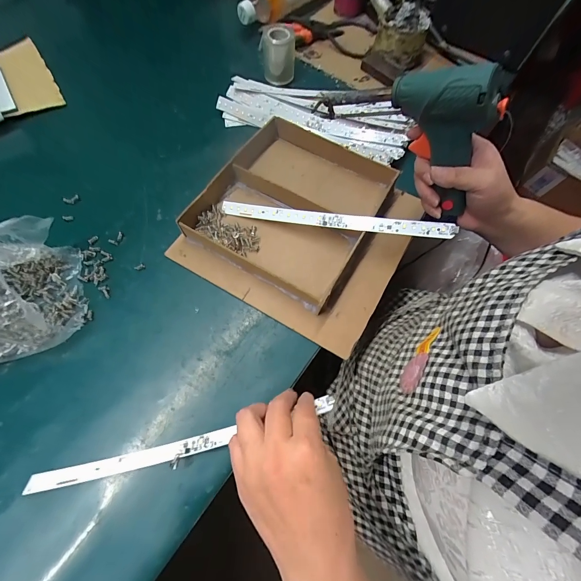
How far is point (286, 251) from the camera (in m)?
0.367
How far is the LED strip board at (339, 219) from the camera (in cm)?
35.9
